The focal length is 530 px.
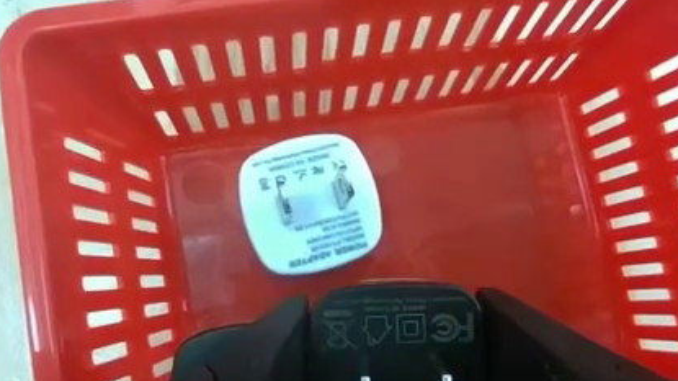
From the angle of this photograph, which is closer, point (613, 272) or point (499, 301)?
point (499, 301)

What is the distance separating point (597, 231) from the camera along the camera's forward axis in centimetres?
15.9

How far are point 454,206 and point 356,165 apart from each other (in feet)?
0.163

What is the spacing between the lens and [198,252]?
148 millimetres

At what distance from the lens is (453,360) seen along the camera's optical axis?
9.0 centimetres

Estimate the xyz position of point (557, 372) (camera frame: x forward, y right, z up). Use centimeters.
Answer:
(7.1, 3.0, -2.5)

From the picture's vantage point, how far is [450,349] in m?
0.091

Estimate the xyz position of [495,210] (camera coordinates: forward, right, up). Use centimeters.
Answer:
(15.8, 4.7, -0.6)

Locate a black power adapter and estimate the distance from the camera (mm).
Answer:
(397, 347), 91 mm

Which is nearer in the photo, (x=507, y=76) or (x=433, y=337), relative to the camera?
(x=433, y=337)

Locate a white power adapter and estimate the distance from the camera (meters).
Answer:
[309, 213], 0.116 meters

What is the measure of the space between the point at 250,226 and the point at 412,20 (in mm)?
57

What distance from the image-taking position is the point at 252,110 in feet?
0.461

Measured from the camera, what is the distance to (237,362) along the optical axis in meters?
0.073

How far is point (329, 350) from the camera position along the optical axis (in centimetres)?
9.2

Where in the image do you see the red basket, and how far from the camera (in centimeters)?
[641, 246], 14.5 centimeters

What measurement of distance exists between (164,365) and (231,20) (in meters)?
0.080

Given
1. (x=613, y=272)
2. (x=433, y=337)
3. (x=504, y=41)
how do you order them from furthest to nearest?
1. (x=613, y=272)
2. (x=504, y=41)
3. (x=433, y=337)

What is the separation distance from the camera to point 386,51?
0.130 meters
